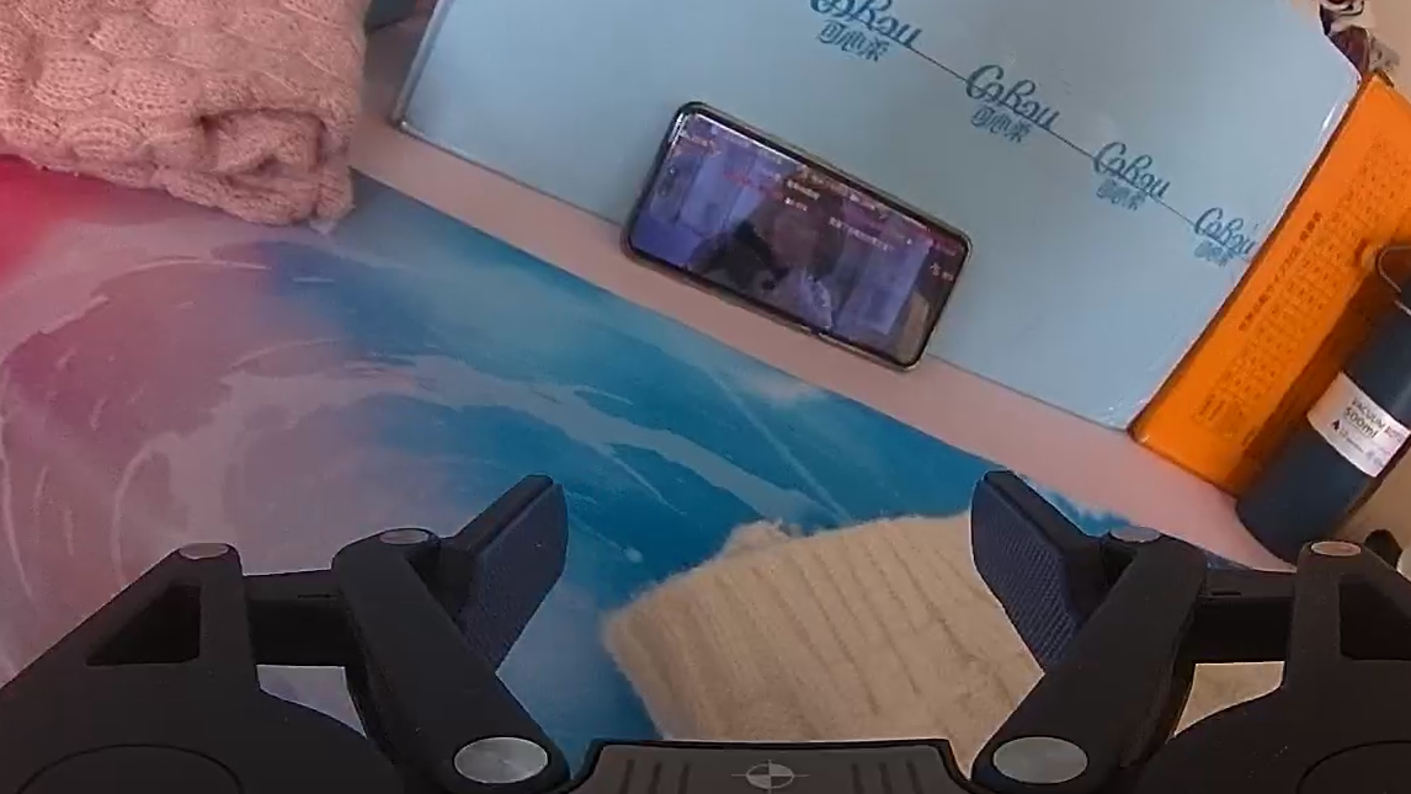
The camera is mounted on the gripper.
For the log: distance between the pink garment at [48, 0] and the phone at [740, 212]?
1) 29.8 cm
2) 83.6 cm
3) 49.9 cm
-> 1) 29.8 cm
